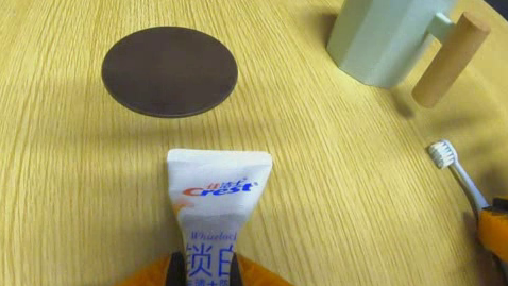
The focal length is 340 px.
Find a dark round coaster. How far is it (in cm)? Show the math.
Location: (167, 64)
Edges: (102, 72), (237, 72)
Size in pixels = 237 - 102 = 135 px
Real size ≈ 9.2 cm
Distance = focal length * real size / size in pixels = 340 * 9.2 / 135 = 23.2 cm
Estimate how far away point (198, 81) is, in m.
0.221
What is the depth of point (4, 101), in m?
0.196
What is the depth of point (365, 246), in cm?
16.2
